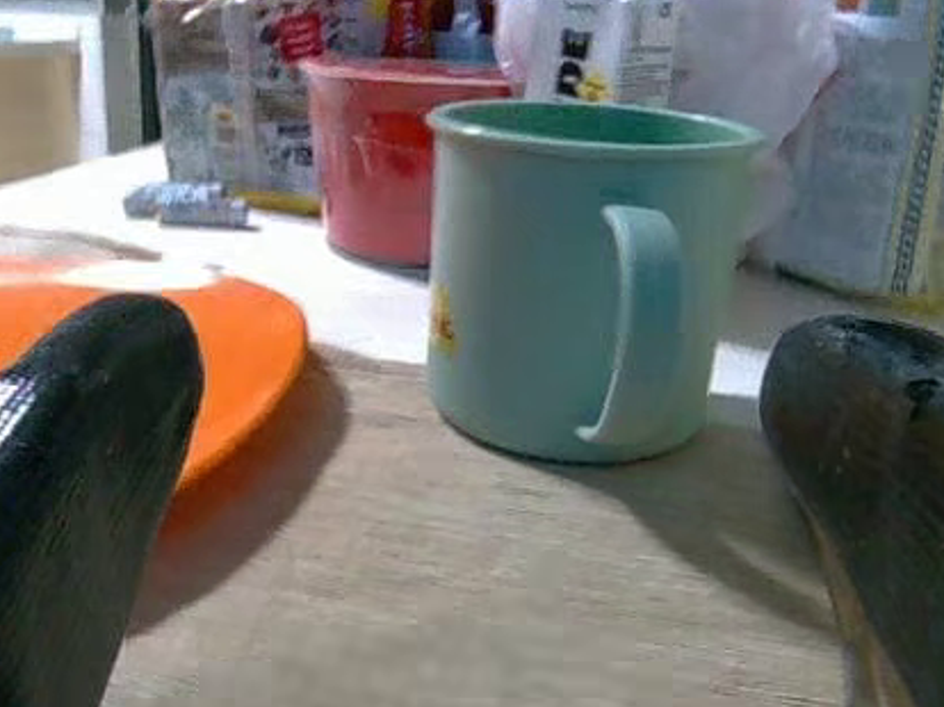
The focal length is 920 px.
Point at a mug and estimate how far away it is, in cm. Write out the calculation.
Location: (568, 286)
Edges: (431, 270), (726, 294)
Apparent span = sqrt((726 - 431)^2 + (294 - 270)^2) = 296 px
Physical span: about 7.4 cm
Depth = focal length * physical span / apparent span = 920 * 7.4 / 296 = 23.0 cm
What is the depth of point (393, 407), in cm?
25.8
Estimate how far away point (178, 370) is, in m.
0.094
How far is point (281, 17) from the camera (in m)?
0.475
